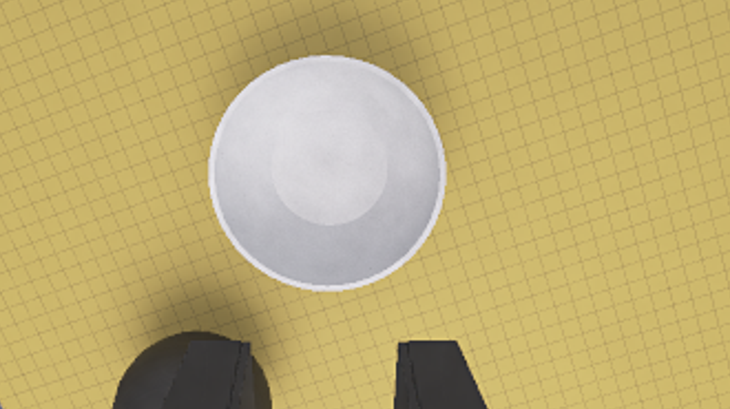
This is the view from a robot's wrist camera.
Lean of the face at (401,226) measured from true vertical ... 33 deg
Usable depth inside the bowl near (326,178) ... 3 cm
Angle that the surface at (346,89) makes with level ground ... 51 deg
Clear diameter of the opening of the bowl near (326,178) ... 9 cm
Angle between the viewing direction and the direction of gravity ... 11 deg
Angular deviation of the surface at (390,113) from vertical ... 38 deg
